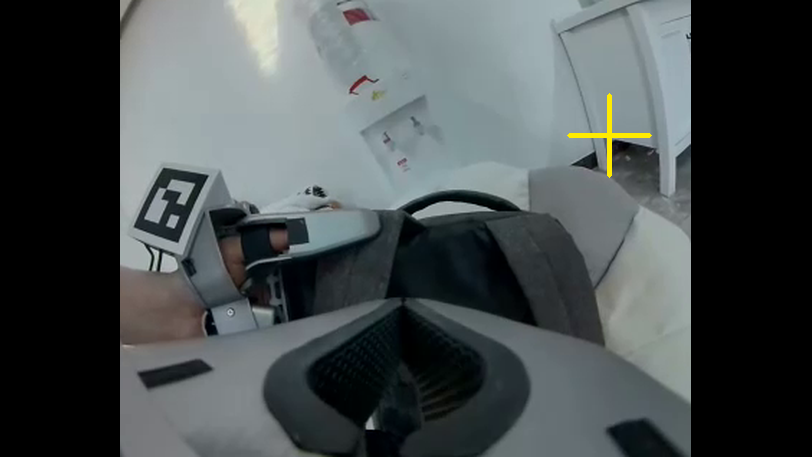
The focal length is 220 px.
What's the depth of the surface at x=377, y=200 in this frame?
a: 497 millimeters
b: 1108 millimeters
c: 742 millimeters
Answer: b
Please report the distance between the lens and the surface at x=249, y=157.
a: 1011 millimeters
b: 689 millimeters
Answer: a
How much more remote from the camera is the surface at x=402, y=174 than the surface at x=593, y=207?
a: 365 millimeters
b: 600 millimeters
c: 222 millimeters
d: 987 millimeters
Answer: a
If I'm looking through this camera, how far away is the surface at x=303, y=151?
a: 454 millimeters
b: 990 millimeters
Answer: b
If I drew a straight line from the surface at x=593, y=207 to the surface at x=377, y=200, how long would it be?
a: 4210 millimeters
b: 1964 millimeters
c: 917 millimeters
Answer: c
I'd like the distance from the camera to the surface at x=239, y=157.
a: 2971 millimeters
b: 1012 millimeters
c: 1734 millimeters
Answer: b
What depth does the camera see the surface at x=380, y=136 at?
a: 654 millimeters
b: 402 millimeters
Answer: a
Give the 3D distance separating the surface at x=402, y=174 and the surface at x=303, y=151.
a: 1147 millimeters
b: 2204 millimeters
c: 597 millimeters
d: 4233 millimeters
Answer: c
